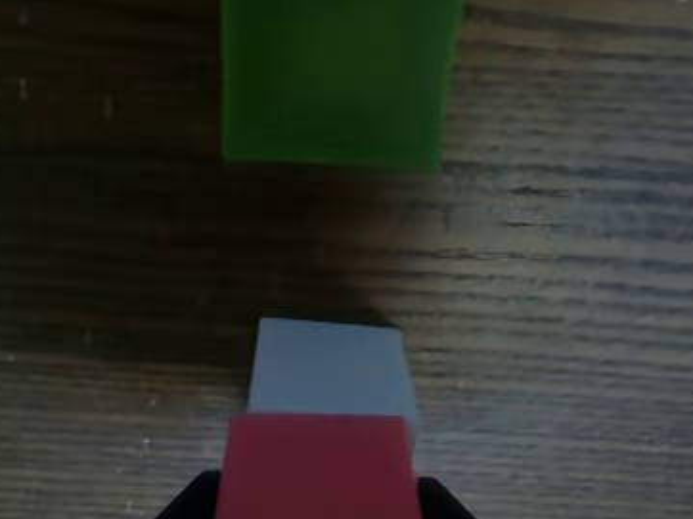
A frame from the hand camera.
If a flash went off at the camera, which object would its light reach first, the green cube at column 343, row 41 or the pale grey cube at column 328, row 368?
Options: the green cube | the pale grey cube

the green cube

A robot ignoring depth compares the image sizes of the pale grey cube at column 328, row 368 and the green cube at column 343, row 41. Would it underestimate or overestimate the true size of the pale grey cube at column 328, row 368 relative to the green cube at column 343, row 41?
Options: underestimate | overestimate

underestimate

